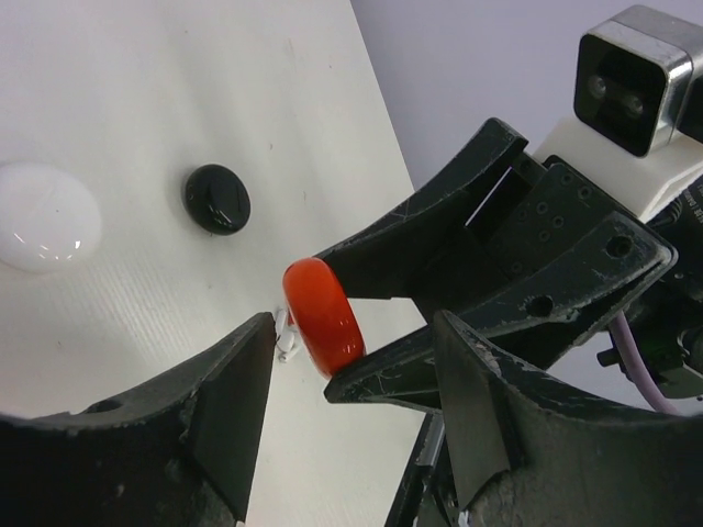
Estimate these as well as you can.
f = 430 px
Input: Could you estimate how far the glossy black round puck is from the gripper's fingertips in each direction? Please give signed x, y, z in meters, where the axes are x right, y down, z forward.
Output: (-0.089, -0.056, 0.130)
